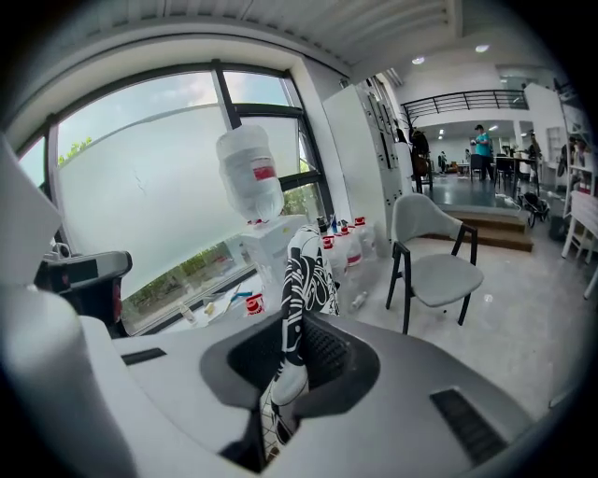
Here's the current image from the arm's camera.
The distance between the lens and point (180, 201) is 87.7 cm.
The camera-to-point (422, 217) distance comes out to 70.2 cm.
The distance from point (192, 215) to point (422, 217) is 161.8 cm.
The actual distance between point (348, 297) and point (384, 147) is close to 156.5 cm.
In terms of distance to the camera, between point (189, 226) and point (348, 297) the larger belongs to point (348, 297).
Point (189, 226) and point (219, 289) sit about 57.9 cm from each other.
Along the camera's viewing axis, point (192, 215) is 94.5 cm out.
